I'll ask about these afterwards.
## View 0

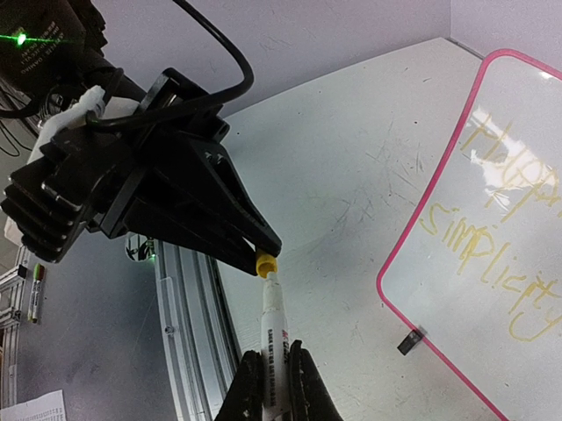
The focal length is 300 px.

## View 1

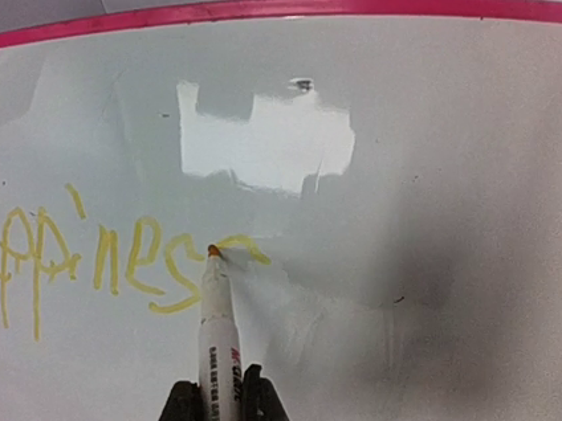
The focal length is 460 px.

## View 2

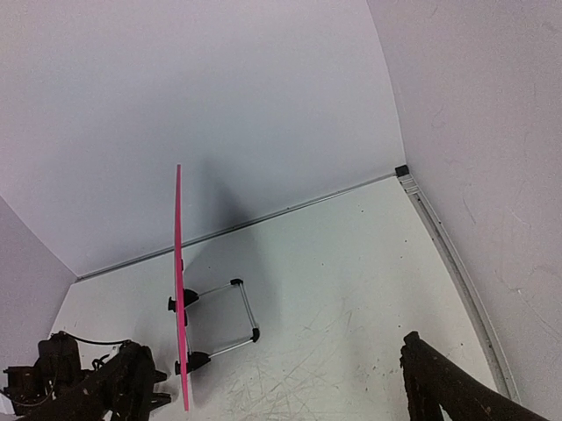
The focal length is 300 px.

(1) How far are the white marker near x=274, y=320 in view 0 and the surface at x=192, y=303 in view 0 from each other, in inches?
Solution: 13.0
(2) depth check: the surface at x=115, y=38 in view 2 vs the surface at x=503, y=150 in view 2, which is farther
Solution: surface at x=115, y=38 in view 2
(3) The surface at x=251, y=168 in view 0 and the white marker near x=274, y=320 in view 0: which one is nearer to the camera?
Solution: white marker near x=274, y=320 in view 0
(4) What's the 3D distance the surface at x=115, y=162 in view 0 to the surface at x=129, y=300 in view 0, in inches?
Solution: 17.0
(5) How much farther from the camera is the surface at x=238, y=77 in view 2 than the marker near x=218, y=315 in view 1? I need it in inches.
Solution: 16.9
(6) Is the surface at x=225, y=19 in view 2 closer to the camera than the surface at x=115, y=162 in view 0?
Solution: no
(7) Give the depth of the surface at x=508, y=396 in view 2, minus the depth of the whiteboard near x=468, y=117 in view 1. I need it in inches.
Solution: 5.3
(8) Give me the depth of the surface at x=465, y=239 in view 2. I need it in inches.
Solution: 15.4
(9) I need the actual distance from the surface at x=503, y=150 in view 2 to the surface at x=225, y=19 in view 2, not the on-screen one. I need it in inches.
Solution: 19.0
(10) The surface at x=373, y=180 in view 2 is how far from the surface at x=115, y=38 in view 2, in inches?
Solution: 24.7
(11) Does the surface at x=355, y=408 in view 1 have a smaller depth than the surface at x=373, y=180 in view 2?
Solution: yes
